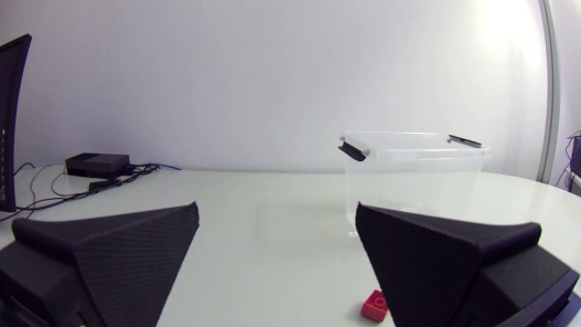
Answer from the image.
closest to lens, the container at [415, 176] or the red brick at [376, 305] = red brick
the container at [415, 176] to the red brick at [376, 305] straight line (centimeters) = 21
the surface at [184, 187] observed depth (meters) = 0.65
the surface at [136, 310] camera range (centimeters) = 5
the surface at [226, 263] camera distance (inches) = 14
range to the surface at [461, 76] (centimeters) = 75
